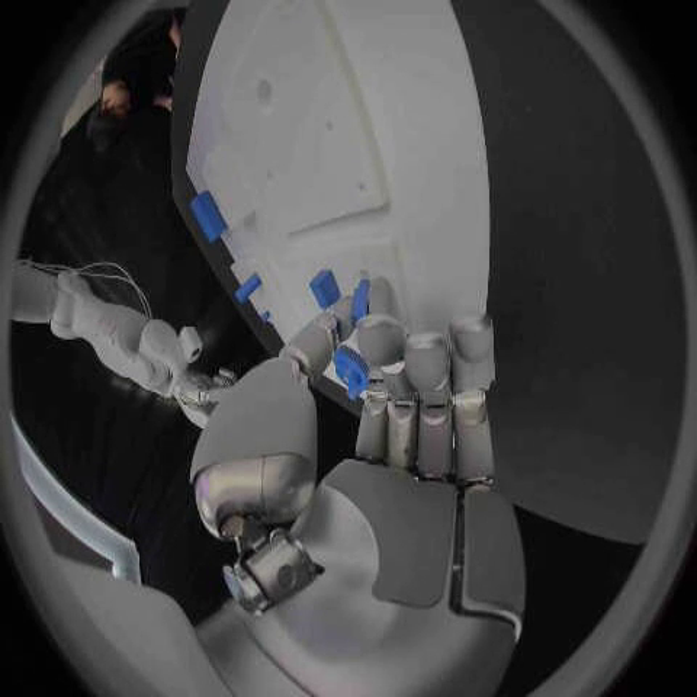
How much is the distance from the surface at (510, 295) to the surface at (381, 237) in centimeters?
8.0 centimeters
How far is the surface at (424, 237) away from the surface at (503, 301) in centimeters?
5.5 centimeters
What's the difference between how far the surface at (237, 148) is and how far the surface at (503, 301) is from the camera in centimeters?
3.3 centimeters
Could you estimate how far the surface at (369, 246) is from the camera in centimeters?
11.3 centimeters
Tell me how far it is between the surface at (394, 276) and the surface at (369, 246). Answer in centimeters.
2.1 centimeters
distance camera the surface at (394, 276)
Answer in centimeters.
11.7 centimeters
Looking at this photo, what's the depth of the surface at (510, 295) in centimeters?
8.7 centimeters
